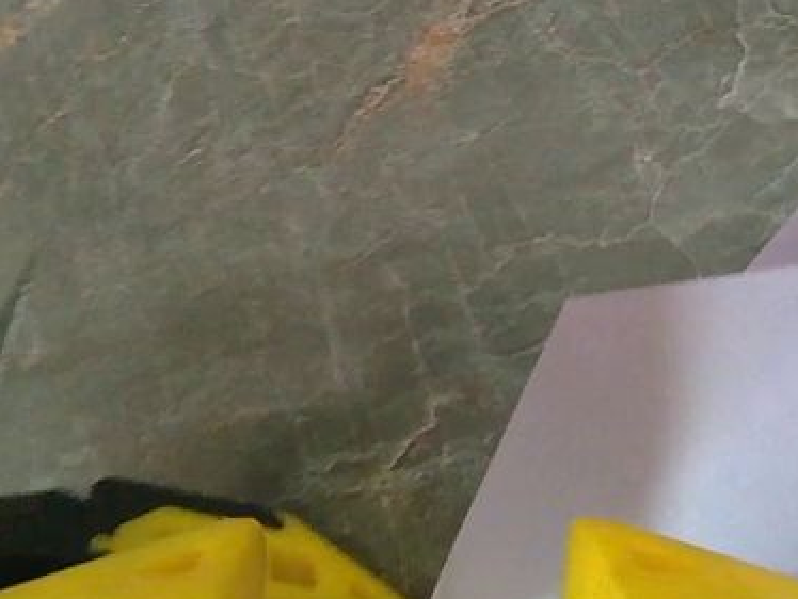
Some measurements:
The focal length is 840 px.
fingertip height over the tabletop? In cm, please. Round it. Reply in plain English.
To bring its tips level with the tabletop, the hand must descend 7cm.

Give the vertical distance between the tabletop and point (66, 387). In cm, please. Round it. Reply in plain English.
Measured up from the tabletop, point (66, 387) is at 0cm.

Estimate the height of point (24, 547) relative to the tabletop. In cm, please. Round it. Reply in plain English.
Relative to the tabletop, the height of point (24, 547) is 6cm.

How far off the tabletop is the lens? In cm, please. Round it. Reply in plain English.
The lens's height over the tabletop is 14cm.

